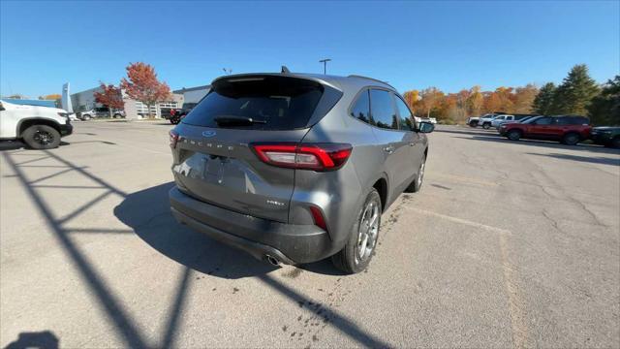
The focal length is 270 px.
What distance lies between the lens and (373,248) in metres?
2.82

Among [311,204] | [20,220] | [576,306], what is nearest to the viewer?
[311,204]

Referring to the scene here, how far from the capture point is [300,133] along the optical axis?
1876mm

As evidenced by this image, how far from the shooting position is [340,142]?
1.98 m

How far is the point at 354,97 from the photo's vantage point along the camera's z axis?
237cm

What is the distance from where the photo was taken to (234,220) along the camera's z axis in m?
2.08

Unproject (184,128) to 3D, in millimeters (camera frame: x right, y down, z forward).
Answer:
(-1156, -424, 2504)

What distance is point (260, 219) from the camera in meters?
2.01

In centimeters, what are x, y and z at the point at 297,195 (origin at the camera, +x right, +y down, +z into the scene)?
(-8, 14, 189)

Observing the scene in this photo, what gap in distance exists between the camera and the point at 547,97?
48.3 m

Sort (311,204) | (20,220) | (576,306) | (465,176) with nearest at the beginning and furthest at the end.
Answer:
(311,204)
(576,306)
(20,220)
(465,176)

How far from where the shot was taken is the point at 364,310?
7.07 ft

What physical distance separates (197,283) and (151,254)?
78 centimetres

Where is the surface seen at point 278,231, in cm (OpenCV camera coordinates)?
(-22, 40, 194)

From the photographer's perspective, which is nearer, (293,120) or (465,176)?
(293,120)

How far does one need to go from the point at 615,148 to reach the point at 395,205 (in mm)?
21926

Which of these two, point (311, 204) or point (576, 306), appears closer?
point (311, 204)

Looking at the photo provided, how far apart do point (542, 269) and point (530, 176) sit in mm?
5523

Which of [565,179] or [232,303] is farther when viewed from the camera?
[565,179]

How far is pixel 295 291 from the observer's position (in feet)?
7.71

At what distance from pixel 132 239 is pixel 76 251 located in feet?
1.60

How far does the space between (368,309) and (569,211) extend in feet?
14.8

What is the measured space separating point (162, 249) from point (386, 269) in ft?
7.71
